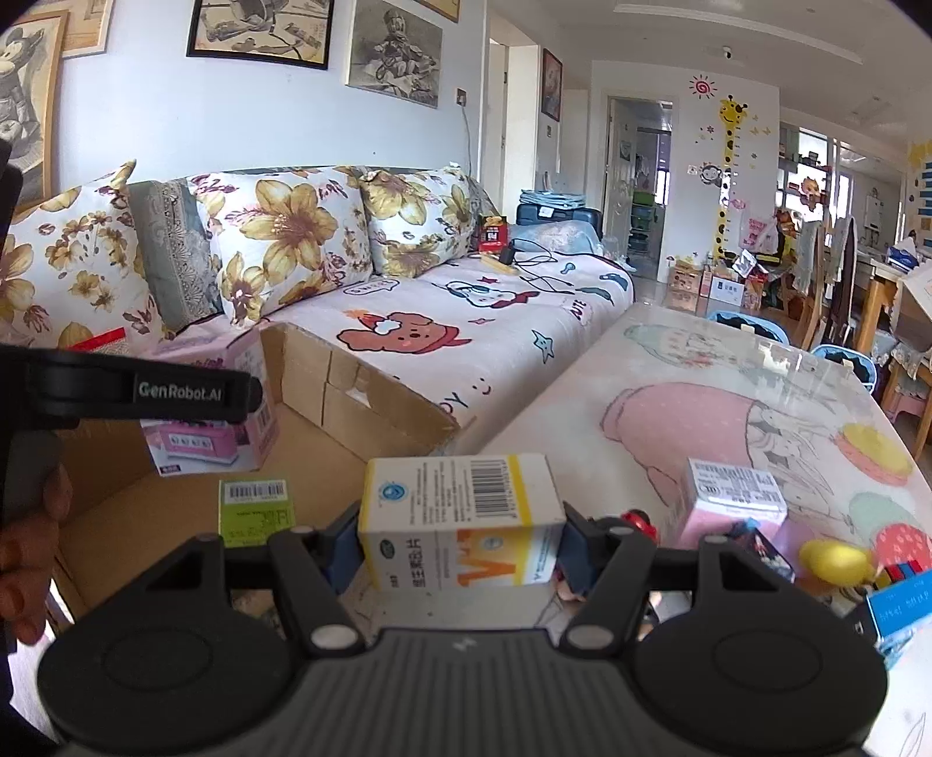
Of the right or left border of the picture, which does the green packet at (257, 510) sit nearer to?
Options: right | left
left
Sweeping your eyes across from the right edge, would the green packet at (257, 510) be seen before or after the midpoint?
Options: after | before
after
